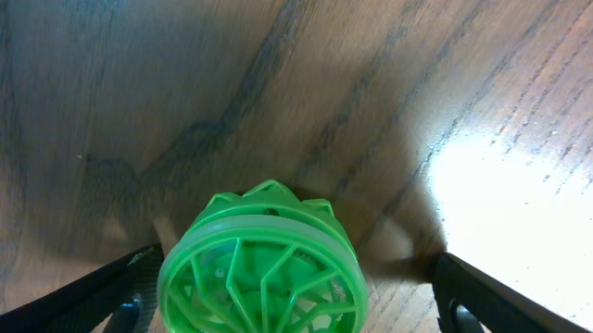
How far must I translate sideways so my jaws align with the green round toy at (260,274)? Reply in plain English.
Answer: Compared with the fingertips, the green round toy at (260,274) sits off to the side by 7 mm to the left.
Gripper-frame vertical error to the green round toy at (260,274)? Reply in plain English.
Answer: Seen from the wrist camera, the green round toy at (260,274) sits off the gripper axis vertically, at 21 mm up.
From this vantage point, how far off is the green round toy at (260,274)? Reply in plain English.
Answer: The depth of the green round toy at (260,274) is 67 mm.
